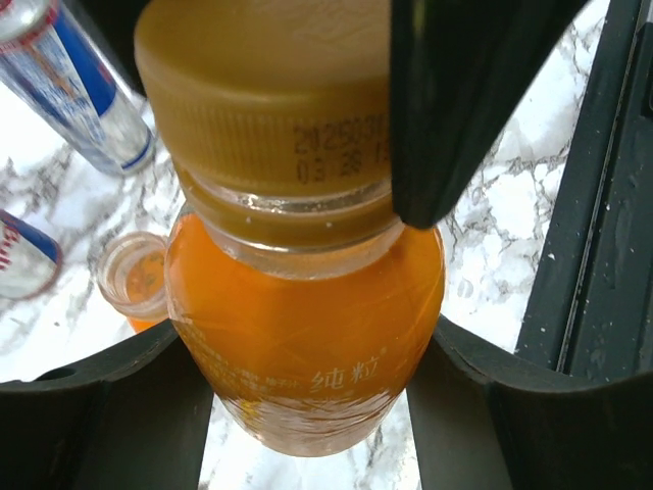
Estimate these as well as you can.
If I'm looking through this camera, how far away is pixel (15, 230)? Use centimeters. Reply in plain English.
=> Roughly 25.1 cm.
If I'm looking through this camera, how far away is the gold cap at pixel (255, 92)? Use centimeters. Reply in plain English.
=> Approximately 3.9 cm.
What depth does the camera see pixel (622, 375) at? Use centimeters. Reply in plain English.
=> Depth: 27.2 cm.
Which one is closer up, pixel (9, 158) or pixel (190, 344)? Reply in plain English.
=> Pixel (190, 344) is closest.
